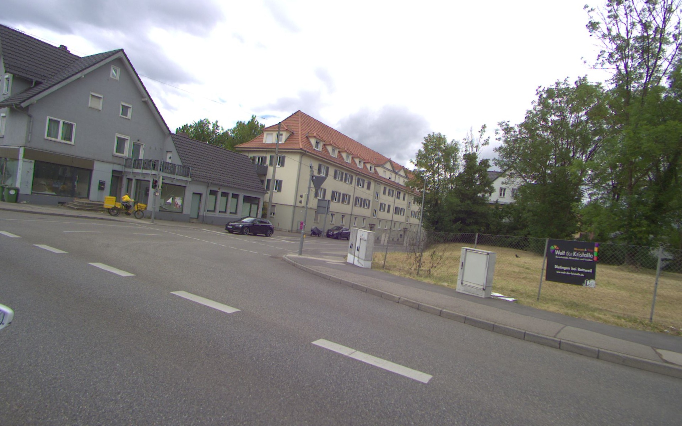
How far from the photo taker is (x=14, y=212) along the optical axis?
713 inches

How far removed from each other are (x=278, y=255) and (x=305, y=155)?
87.9 feet

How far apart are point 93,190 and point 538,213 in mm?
35933

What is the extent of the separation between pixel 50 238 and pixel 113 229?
6051mm

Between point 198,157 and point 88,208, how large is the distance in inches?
377

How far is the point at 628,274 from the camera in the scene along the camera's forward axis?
16.5 m

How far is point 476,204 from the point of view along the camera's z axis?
125ft

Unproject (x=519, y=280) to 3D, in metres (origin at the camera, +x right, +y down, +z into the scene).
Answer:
(6.03, 1.90, 11.95)

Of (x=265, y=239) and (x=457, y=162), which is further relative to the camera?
(x=457, y=162)

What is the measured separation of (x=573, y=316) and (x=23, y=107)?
3051 centimetres

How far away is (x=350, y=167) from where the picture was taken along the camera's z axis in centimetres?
4975

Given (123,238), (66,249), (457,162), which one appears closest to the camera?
(66,249)

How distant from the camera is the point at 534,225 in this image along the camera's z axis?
37315mm

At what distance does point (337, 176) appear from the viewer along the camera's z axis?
48278 mm

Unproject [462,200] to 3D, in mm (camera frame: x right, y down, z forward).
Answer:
(14407, -2553, 42147)

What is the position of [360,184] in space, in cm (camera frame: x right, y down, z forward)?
(281, -571, 5436)

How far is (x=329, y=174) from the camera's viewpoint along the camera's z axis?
46.2 meters

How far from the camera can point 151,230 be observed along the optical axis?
18878 millimetres

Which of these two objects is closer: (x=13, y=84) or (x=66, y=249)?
(x=66, y=249)

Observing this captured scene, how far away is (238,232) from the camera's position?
1038 inches

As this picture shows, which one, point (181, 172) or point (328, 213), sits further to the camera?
point (328, 213)

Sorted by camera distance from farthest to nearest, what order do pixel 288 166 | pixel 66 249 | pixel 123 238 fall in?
pixel 288 166 → pixel 123 238 → pixel 66 249

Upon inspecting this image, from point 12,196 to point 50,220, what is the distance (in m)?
10.0
